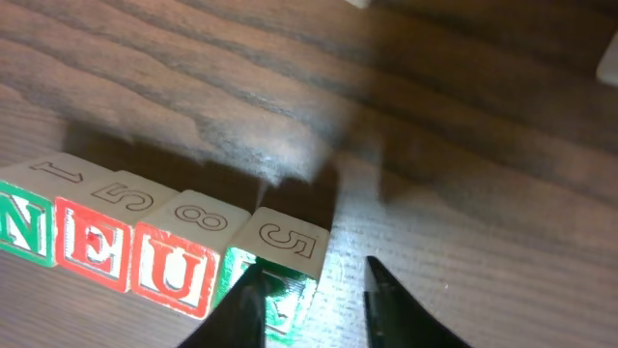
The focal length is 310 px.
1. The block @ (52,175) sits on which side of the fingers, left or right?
Left.
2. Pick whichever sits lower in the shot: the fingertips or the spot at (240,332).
The spot at (240,332).
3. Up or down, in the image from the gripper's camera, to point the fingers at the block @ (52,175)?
Up.
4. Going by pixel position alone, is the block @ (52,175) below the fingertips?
No.
